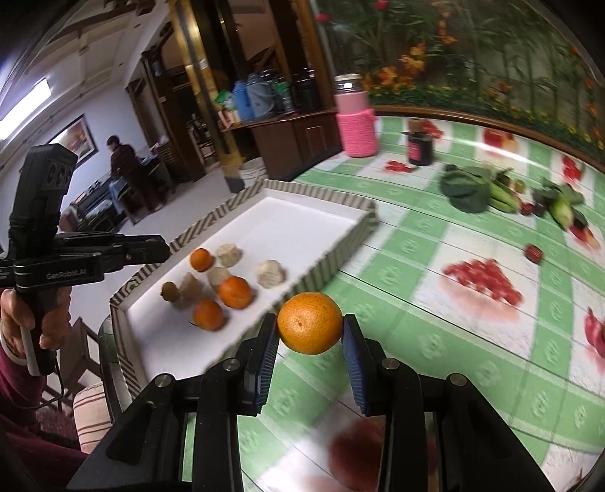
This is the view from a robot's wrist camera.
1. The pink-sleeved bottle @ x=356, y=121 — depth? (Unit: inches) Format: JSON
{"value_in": 15.8}
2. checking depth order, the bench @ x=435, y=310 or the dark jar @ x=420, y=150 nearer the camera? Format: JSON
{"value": "bench"}
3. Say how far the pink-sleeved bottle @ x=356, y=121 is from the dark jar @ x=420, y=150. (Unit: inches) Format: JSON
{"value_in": 5.5}
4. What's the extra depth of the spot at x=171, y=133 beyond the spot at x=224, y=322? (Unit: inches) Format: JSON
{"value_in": 98.3}
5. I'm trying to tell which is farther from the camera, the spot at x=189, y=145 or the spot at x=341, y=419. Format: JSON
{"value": "spot at x=189, y=145"}
